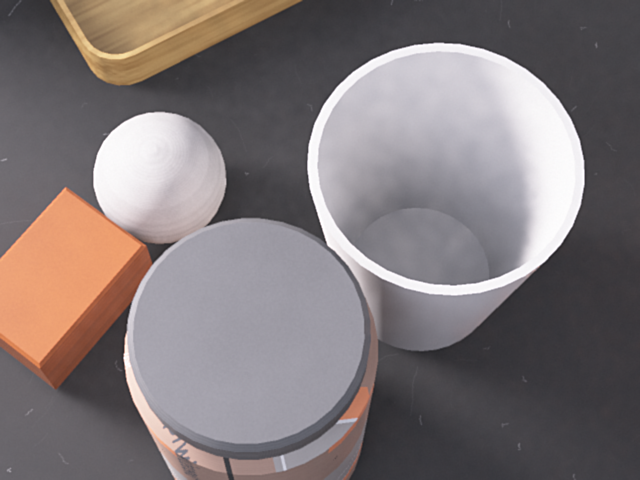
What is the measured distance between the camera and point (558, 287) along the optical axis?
0.509m

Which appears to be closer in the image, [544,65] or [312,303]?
[312,303]

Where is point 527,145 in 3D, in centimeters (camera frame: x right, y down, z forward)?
(7.4, -3.4, 44.2)

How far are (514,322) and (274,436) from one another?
0.591ft

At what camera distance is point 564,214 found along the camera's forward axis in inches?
15.97

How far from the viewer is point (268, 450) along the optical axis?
13.82 inches

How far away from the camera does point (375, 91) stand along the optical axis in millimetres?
433

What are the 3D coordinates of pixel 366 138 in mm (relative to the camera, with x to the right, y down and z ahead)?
(17, -37, 455)

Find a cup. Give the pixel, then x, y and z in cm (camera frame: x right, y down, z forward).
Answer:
[443,186], at (5.0, -2.2, 49.9)

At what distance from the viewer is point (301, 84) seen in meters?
0.542

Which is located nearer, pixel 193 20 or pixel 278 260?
pixel 278 260

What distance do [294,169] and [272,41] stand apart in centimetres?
6.3

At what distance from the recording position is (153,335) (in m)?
0.360

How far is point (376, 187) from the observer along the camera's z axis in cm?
49.1

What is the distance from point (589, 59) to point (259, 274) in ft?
0.800

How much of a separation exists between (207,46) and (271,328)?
0.219m

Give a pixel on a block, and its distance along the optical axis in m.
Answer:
(66, 286), 0.471 m

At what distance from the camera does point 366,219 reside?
1.663 ft
